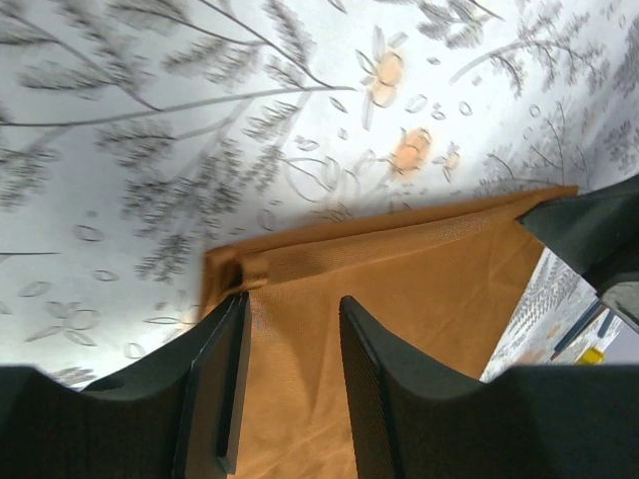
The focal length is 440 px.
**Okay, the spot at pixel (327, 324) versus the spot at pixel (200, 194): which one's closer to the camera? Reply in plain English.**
That would be the spot at pixel (200, 194).

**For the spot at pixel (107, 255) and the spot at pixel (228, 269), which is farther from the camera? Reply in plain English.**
The farther one is the spot at pixel (228, 269).

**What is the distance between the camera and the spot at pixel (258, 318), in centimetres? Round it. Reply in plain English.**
The camera is 17 cm from the spot at pixel (258, 318).

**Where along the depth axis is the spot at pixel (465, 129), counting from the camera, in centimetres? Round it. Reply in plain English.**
Roughly 19 cm.

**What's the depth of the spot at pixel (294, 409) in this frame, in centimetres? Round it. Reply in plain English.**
22 cm from the camera.

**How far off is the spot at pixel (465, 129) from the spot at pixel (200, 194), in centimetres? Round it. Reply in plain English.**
Straight line: 12 cm.

